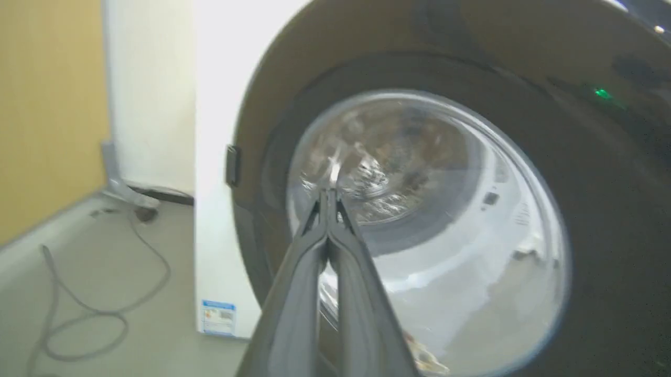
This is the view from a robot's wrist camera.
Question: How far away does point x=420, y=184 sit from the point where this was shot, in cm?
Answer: About 47.3 cm.

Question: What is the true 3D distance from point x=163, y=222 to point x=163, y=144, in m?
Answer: About 0.291 m.

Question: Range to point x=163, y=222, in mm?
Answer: About 924 mm.

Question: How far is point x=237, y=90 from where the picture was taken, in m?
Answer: About 0.352 m.

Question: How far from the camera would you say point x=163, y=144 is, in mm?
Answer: About 937 mm.

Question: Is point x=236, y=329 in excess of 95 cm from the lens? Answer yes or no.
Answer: No.

